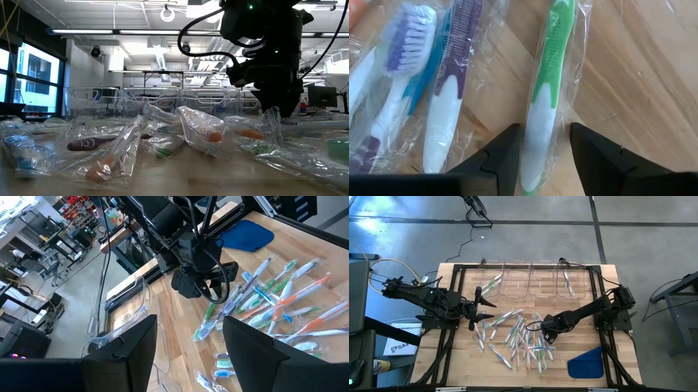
Input: Between the spot at (696,45) and the spot at (480,156), what's closest to the camera?
Output: spot at (480,156)
Input: Between the spot at (421,163) and the green-and-white toothbrush at (546,89), what's closest to the camera?
Output: green-and-white toothbrush at (546,89)
Input: Between the spot at (681,84) and the spot at (615,156), what's closest to the camera?
Output: spot at (615,156)
Input: Tell me the distance from the camera to the spot at (654,108). Report lengths in cm. Just the number.
Output: 9.7
